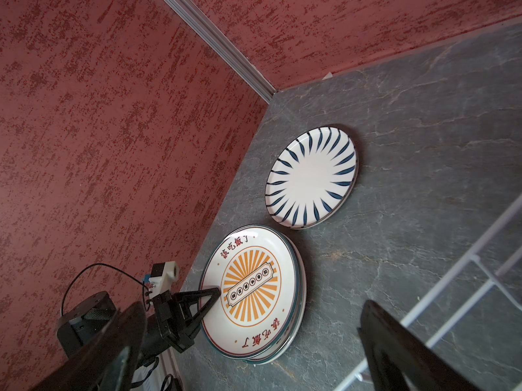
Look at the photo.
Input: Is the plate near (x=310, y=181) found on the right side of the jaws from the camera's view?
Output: yes
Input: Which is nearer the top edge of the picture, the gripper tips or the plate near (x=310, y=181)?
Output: the plate near (x=310, y=181)
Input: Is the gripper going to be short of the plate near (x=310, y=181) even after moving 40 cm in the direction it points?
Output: no
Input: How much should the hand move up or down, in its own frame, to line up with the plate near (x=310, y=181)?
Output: down 8.7 cm
